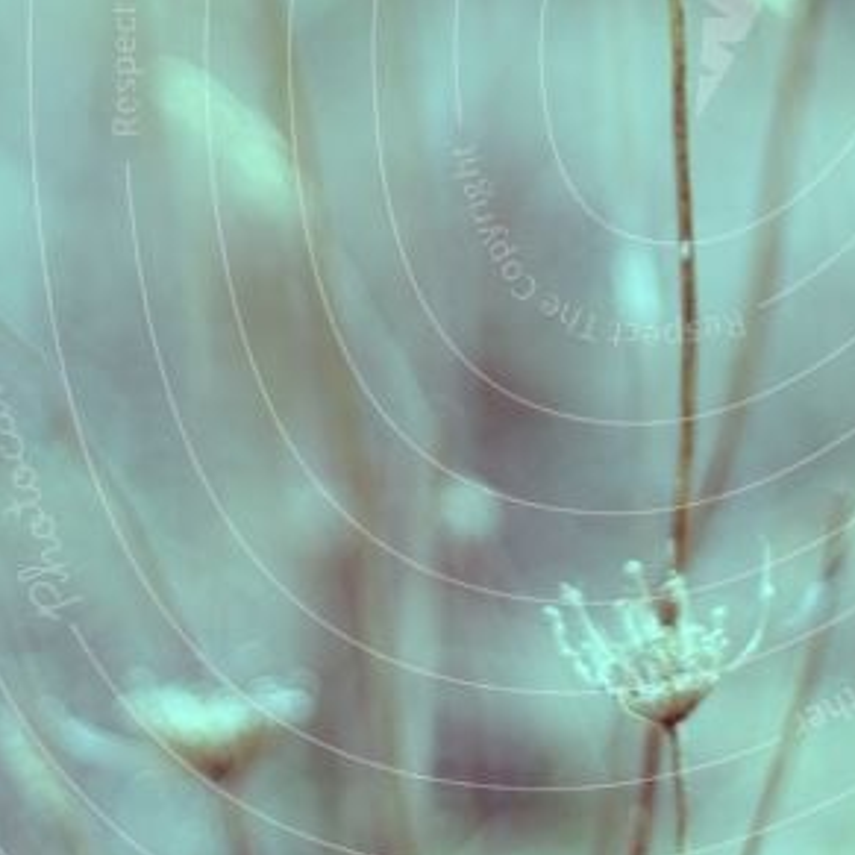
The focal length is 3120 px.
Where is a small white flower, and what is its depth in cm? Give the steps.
Location: (653, 647)
Edge pixels: (559, 647), (762, 639)
Span in pixels = sqrt((762 - 559)**2 + (647 - 639)**2) = 203 px
Actual span ~ 2.7 cm
Depth = focal length * actual span / span in pixels = 3120 * 2.7 / 203 = 41.5 cm
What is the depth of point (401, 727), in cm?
42.1
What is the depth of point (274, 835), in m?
0.42
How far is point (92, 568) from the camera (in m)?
0.42
